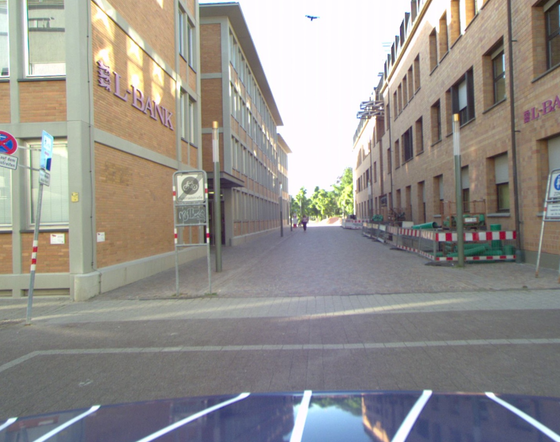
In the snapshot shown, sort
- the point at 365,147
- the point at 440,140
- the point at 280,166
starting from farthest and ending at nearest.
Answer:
the point at 280,166
the point at 365,147
the point at 440,140

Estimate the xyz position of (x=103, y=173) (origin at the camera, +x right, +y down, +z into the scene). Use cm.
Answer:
(-411, -114, 872)

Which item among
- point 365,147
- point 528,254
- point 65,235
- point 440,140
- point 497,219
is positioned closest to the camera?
point 65,235

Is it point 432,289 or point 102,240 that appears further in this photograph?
point 102,240

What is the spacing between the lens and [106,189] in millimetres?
8814

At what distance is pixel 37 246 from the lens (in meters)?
7.93

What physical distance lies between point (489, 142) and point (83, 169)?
40.7ft

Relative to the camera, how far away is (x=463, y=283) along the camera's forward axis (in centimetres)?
826

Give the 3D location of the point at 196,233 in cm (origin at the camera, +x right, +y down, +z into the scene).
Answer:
(-335, 50, 1507)

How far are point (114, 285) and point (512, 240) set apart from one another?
35.8 ft

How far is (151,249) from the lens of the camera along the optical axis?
11061 millimetres

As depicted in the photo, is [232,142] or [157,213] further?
[232,142]

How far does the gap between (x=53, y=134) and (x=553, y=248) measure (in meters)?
12.2

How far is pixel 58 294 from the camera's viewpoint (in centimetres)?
781

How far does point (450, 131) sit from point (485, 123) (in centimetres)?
382

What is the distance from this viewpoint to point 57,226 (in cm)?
799

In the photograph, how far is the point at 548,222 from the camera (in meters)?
7.67

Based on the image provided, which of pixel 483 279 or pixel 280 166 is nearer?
pixel 483 279

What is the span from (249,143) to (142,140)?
16111 millimetres

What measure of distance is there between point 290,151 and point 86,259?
5403cm

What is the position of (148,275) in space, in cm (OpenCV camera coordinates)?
(-360, 152, 1026)

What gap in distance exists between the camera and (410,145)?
24.0m

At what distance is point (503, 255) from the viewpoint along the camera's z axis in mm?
10243
